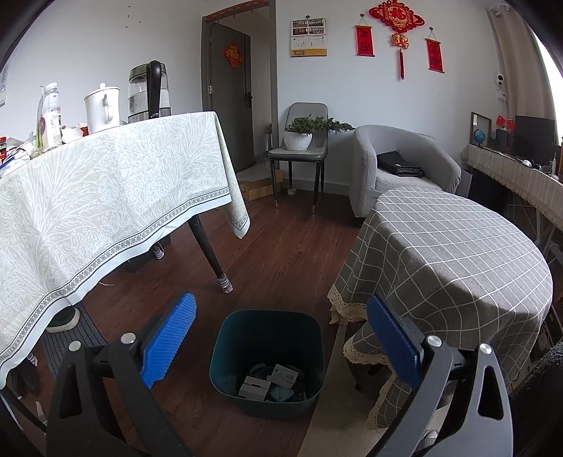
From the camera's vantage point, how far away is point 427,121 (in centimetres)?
131.1

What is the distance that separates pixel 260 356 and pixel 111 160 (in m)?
0.649

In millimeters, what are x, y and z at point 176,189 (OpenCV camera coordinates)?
(-264, -113, 505)

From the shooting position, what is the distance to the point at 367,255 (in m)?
0.366

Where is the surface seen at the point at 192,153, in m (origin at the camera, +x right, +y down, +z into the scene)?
(-0.232, -0.214, 0.518)

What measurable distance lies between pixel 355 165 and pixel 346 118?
609 mm

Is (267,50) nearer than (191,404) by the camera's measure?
No

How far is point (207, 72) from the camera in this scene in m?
1.804

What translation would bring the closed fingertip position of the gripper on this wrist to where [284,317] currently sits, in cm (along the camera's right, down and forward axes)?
(1.2, 16.7, 35.7)

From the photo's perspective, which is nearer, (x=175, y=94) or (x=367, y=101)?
(x=367, y=101)

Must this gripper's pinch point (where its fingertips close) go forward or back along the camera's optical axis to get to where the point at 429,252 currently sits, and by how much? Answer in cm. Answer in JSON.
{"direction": "forward", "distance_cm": 13.2}

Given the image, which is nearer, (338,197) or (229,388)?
(229,388)

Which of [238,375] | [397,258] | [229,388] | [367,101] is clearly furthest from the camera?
[367,101]

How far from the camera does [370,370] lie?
17.17 inches

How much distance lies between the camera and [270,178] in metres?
2.067

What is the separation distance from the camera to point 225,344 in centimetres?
44.3

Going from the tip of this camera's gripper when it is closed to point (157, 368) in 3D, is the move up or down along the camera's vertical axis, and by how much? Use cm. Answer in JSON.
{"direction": "down", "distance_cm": 2.1}

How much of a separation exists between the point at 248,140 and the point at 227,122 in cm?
51.3

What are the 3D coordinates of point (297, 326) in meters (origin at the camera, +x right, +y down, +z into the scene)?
(0.045, 0.228, 0.493)

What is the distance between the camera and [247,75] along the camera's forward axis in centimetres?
234.8

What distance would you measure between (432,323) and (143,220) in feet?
1.897

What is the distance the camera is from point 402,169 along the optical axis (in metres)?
1.224

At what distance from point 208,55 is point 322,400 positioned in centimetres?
289.6

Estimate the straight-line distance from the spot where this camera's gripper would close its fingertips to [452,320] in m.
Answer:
0.260

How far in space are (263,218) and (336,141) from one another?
3.009 ft

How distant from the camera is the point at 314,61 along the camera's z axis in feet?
4.626

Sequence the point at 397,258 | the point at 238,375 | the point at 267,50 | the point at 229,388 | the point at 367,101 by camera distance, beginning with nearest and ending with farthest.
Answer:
the point at 397,258 < the point at 229,388 < the point at 238,375 < the point at 367,101 < the point at 267,50
